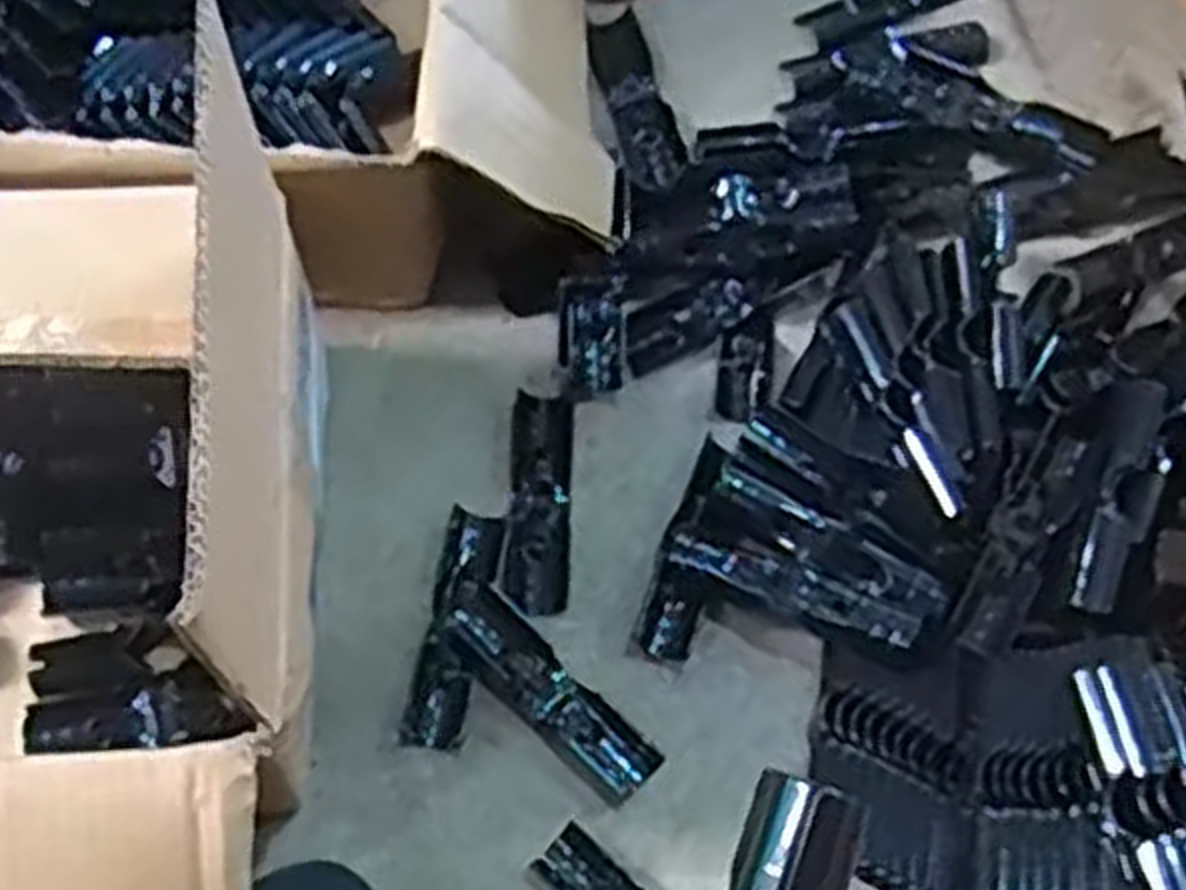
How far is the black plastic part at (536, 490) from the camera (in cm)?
74.0
